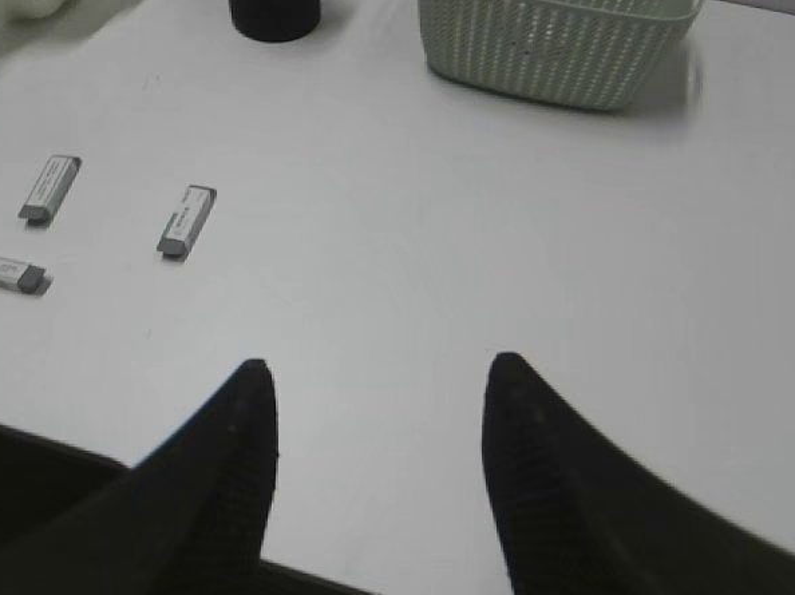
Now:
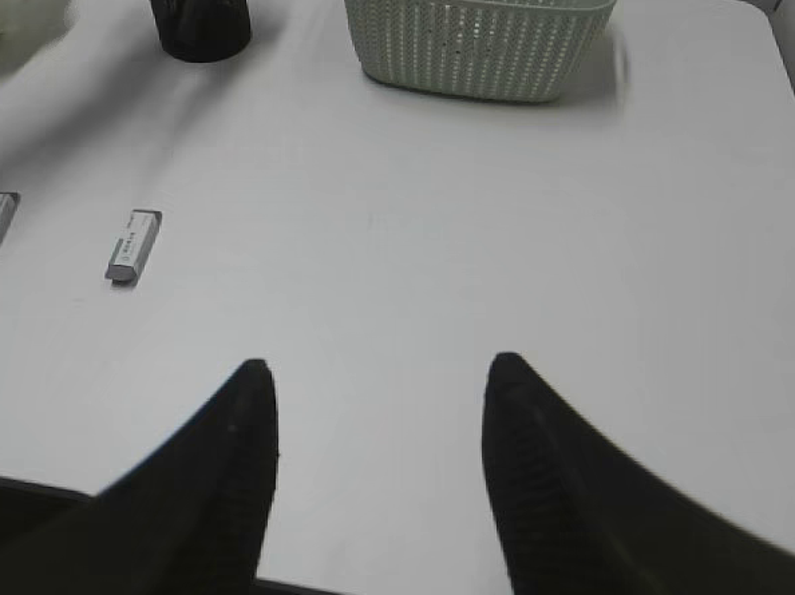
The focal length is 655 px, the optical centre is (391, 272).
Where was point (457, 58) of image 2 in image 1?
[525, 58]
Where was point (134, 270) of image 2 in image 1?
[185, 245]
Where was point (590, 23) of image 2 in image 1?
[668, 34]
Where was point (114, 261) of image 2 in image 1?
[166, 234]
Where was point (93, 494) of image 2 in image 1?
[125, 460]
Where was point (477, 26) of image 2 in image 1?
[549, 27]
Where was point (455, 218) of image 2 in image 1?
[507, 223]
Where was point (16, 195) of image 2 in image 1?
[78, 160]
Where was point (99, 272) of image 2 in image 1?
[151, 244]
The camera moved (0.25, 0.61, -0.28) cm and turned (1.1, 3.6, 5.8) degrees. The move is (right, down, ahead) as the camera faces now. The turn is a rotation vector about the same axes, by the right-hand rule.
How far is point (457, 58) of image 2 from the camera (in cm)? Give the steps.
In image 1: (525, 58)
Lens distortion: small
With the camera's turn undone = (525, 58) rotated by (-1.1, -3.6, -5.8) degrees = (461, 64)
Parallax in y = 64 - 58 = 6 px, too small to triangulate
Depth by eye ≈ 48.4 cm
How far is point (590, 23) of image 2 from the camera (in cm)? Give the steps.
In image 1: (668, 34)
Lens distortion: small
With the camera's turn undone = (668, 34) rotated by (-1.1, -3.6, -5.8) degrees = (595, 29)
Parallax in y = 29 - 23 = 6 px, too small to triangulate
Depth by eye ≈ 45.2 cm
